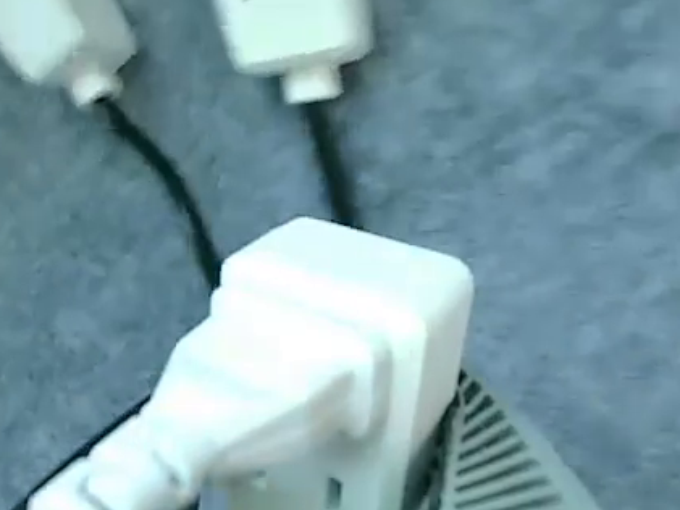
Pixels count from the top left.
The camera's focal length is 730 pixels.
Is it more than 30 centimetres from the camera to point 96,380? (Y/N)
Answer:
N
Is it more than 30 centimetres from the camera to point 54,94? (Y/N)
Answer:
N
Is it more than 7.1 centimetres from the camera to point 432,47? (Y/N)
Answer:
Y
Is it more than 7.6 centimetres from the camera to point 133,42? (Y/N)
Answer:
Y
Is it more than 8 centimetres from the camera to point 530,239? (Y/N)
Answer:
Y
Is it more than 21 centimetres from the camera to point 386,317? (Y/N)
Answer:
N
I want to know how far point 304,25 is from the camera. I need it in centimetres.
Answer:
15.1 centimetres
